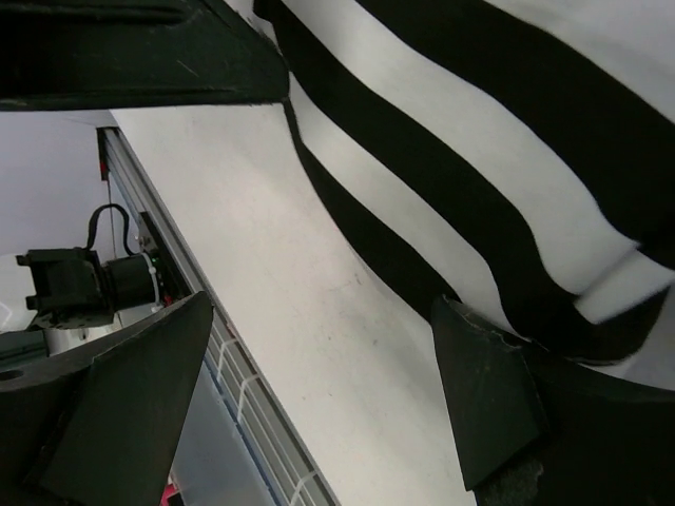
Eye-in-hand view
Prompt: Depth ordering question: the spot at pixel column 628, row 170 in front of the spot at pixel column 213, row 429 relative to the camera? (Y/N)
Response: Y.

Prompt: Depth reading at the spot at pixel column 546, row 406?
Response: 69 millimetres.

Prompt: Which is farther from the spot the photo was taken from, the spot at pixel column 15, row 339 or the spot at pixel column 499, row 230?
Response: The spot at pixel column 15, row 339.

